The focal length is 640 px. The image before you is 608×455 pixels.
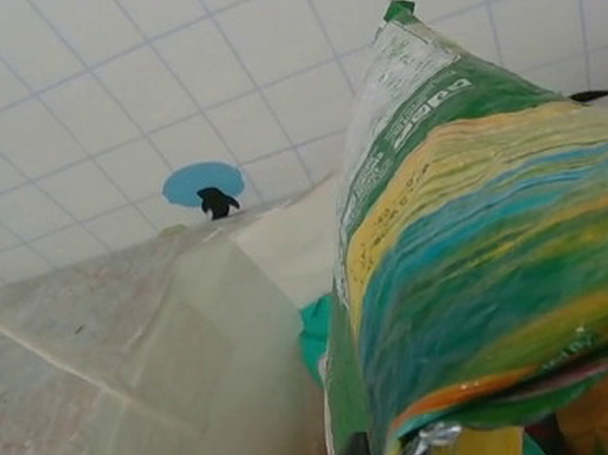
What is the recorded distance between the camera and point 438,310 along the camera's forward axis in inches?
3.14

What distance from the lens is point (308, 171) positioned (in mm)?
662

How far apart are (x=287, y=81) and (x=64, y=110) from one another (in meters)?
0.21

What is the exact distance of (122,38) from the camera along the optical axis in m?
0.56

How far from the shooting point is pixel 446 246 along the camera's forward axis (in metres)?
0.08

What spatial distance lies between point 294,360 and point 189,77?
36.3 centimetres

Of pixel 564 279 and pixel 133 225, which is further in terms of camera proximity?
pixel 133 225

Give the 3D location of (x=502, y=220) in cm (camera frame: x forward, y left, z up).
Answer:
(7.9, -2.5, 0.1)

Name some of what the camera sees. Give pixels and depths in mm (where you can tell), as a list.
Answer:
- bag (205, 444)
- green packet (525, 231): 76 mm

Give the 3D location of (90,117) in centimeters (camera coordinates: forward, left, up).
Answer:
(62.0, 19.7, 10.3)

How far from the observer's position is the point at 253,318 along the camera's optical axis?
0.889 ft

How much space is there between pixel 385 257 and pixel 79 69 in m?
0.55

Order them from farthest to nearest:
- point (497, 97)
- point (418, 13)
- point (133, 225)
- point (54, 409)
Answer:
point (133, 225)
point (54, 409)
point (418, 13)
point (497, 97)

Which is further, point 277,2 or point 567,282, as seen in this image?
point 277,2

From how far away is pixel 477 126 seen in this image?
0.09 metres

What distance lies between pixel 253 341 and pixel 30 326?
524 millimetres

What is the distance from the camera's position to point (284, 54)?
22.05 inches

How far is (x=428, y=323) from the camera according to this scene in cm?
8.0
